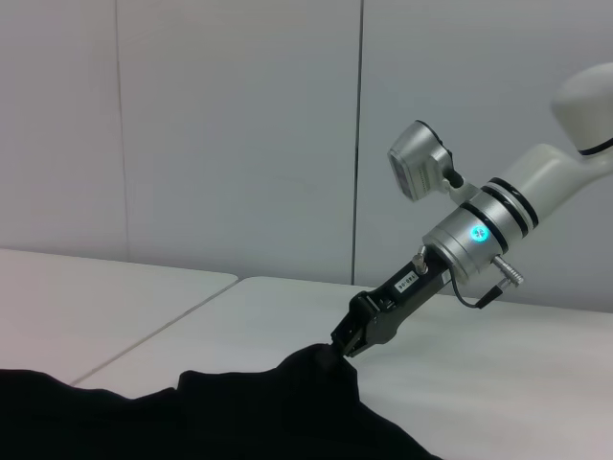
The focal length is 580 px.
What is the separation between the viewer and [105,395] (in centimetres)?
49.4

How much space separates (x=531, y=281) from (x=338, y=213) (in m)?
0.28

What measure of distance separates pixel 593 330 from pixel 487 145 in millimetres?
264

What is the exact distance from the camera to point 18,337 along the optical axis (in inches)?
24.42

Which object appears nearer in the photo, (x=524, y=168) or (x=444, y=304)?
(x=524, y=168)

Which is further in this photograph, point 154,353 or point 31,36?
point 31,36

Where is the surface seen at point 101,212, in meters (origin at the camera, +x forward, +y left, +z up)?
(0.944, 0.320, 0.034)

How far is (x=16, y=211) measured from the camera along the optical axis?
38.65 inches

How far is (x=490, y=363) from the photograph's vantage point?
0.58 metres

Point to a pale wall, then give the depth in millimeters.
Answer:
(240, 126), 856 millimeters

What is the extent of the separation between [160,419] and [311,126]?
0.49m

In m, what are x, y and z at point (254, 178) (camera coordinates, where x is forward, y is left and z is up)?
(0.867, 0.068, 0.081)

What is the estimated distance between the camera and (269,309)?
2.380 feet

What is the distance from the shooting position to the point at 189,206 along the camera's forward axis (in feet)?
2.96

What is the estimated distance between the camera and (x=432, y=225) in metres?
0.81

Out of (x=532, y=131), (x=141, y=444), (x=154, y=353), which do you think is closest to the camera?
(x=141, y=444)

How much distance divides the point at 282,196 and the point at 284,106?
13.0cm

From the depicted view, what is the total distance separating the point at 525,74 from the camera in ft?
2.44
